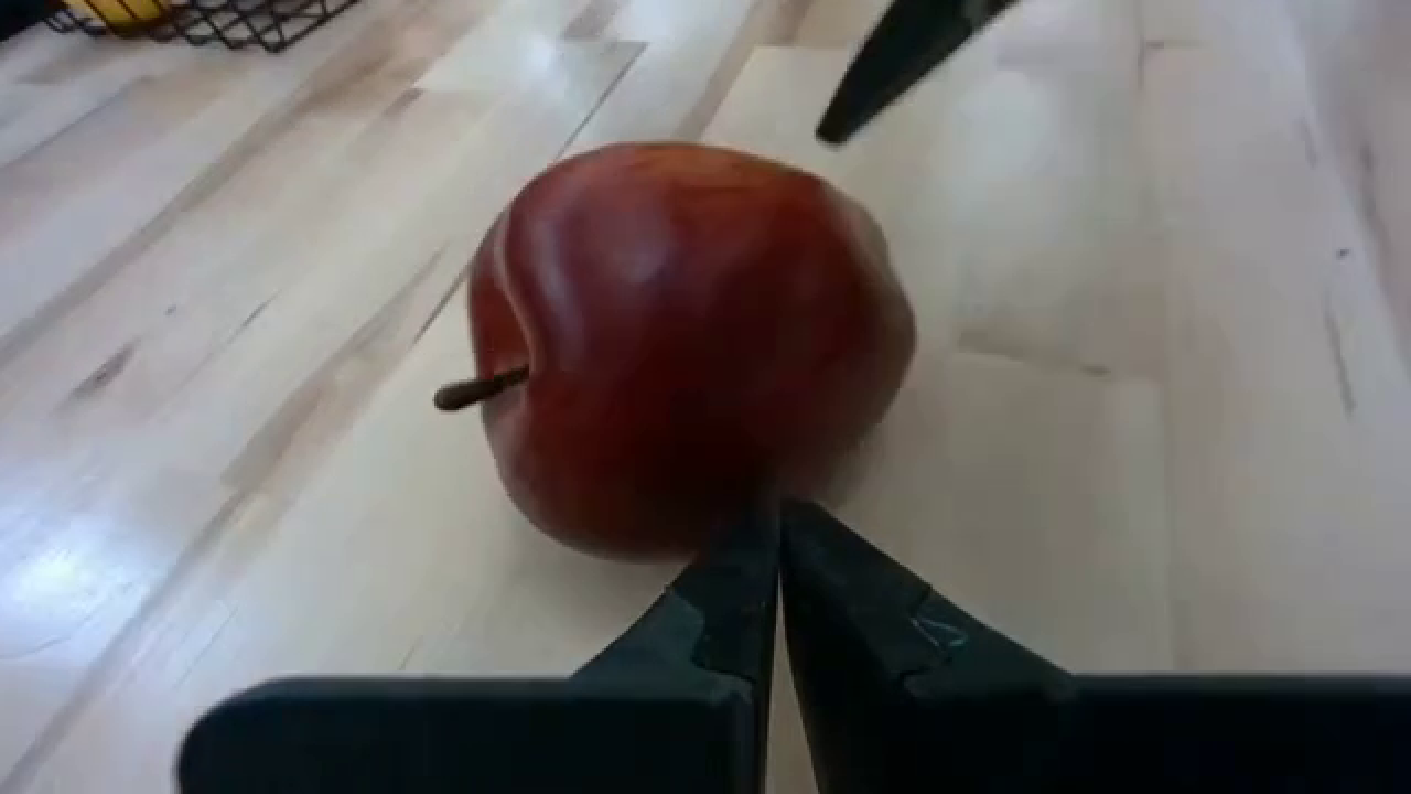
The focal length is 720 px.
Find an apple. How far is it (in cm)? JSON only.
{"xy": [693, 327], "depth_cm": 9.9}
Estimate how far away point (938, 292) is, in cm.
17.7
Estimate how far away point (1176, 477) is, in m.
0.137
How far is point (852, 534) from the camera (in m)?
0.091
